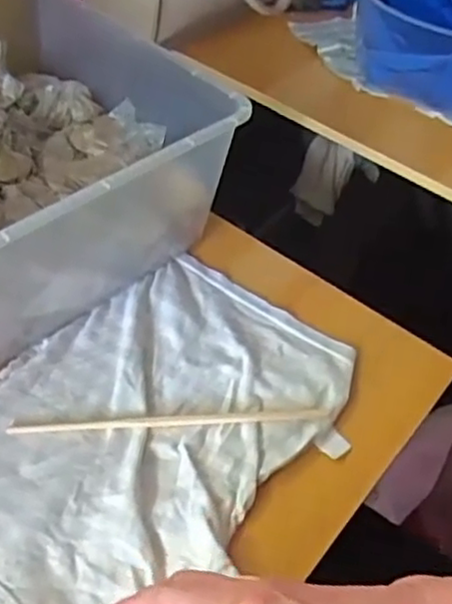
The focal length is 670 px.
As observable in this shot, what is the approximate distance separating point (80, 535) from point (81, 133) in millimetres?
354

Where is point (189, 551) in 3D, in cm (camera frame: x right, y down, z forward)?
(-2.3, 15.5, 42.6)

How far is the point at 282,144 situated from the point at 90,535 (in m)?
0.585

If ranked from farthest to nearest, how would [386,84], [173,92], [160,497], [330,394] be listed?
[386,84] → [173,92] → [330,394] → [160,497]

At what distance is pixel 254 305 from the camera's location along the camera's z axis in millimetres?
574

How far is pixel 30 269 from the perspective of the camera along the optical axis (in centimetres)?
48.0

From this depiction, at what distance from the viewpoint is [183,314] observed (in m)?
0.549

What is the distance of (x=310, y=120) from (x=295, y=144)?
0.176m

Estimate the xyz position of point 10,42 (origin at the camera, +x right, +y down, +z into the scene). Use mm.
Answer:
(-213, -256, 654)

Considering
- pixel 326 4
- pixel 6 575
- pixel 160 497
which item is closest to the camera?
pixel 6 575

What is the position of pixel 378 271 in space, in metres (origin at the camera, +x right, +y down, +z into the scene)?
(0.227, -0.047, 1.004)

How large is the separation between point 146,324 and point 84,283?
5.9 cm

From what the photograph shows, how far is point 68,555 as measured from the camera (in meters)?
0.423

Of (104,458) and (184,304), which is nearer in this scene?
(104,458)

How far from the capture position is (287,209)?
100.3 centimetres

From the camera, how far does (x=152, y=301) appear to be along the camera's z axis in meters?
0.565

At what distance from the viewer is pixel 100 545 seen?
16.76 inches

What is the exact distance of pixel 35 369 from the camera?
507 mm

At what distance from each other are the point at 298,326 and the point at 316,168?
15.35 inches

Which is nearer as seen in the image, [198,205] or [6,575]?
[6,575]

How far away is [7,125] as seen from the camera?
23.55 inches

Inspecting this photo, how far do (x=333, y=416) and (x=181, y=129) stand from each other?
28.2 centimetres

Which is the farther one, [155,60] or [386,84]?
[386,84]
